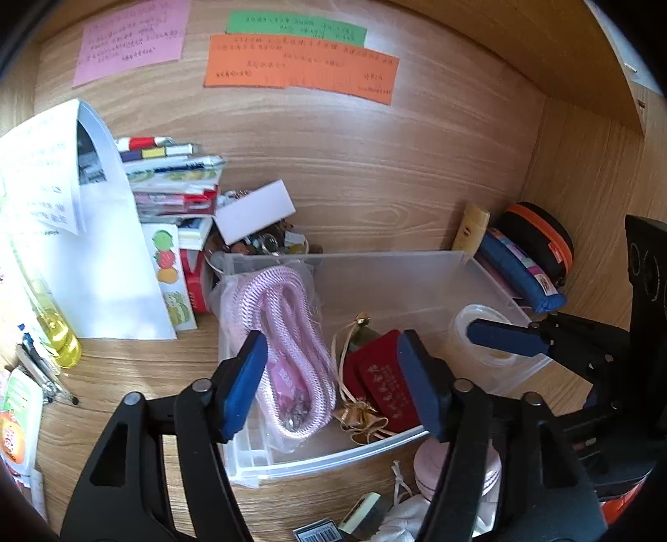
Input: Estimate how far from the lens pixel x=147, y=252 is. I need it in millimetres. Write numbers in words.
Output: One hundred fifty-three millimetres.
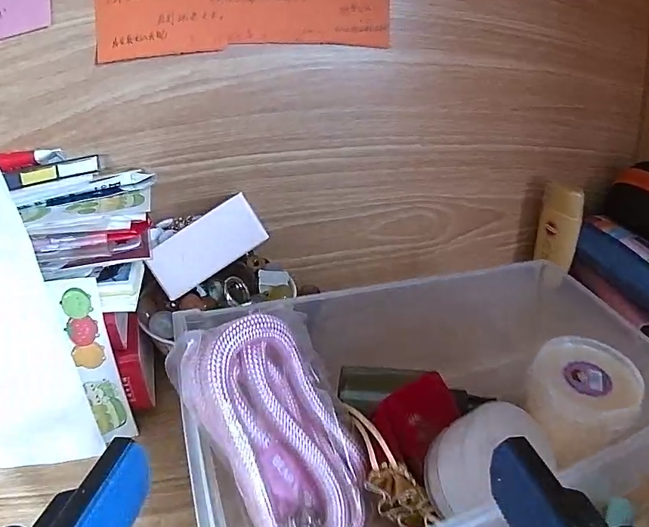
Input: Estimate how far from the lens pixel x=487, y=460 is. I need it in millimetres. Write numbers in words.
Output: One hundred eighty-three millimetres.
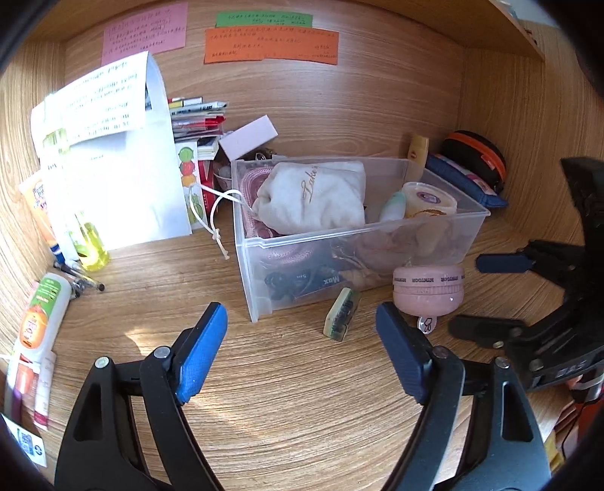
Input: Estimate how far from the lens pixel x=281, y=247 is. I need it in millimetres. Write numbers in words.
Output: One hundred thirty-eight millimetres.
